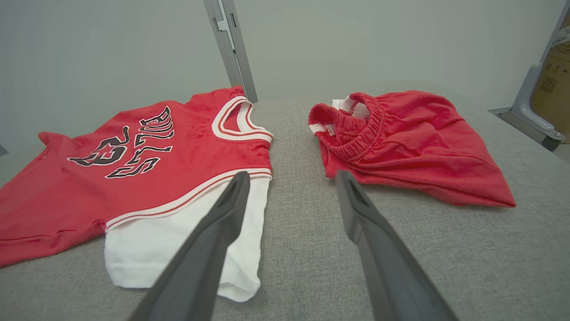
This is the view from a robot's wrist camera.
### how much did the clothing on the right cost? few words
Can't tell from a photo.

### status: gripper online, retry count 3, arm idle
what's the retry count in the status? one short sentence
The retry count is 3.

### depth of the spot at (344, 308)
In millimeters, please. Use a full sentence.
The spot at (344, 308) lies at roughly 137 millimetres from the camera.

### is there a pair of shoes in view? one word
No

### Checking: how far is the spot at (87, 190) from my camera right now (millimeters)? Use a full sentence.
The camera is separated from the spot at (87, 190) by 247 millimetres.

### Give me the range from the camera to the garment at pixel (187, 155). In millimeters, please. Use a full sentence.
The garment at pixel (187, 155) sits 268 millimetres from the camera.

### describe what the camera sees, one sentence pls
Two gripper fingers reach over a grey fabric-like surface with a red and white sleeveless top bearing a printed design on the left and a bunched-up red garment with an elastic waistband on the right.

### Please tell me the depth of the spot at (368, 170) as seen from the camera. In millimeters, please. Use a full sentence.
The spot at (368, 170) sits 188 millimetres from the camera.

